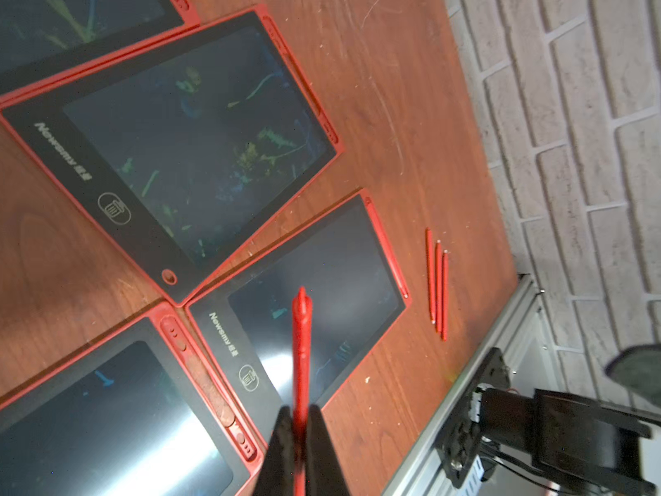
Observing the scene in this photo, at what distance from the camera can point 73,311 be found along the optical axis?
0.15 m

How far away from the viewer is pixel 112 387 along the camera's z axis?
15.3cm

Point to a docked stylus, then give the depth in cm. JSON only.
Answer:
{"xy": [384, 249], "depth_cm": 32.3}

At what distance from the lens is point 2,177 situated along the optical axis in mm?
133

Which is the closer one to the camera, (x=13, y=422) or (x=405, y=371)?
(x=13, y=422)

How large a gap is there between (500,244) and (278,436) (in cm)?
55.8

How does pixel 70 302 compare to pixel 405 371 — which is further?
pixel 405 371

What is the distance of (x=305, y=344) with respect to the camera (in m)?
0.09

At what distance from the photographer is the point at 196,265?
19.1 centimetres

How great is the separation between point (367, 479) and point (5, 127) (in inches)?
14.97

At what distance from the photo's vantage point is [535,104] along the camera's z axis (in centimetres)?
48.7

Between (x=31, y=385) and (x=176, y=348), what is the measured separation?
0.07 meters

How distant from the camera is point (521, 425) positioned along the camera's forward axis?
0.35 meters

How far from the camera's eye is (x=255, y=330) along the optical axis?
0.21m

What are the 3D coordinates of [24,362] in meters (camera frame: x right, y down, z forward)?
(-0.164, 0.057, 0.131)

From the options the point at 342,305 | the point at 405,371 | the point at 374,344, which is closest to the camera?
the point at 342,305

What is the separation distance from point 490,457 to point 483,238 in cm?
30.1

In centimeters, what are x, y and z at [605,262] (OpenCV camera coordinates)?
(45.3, 2.3, 51.3)
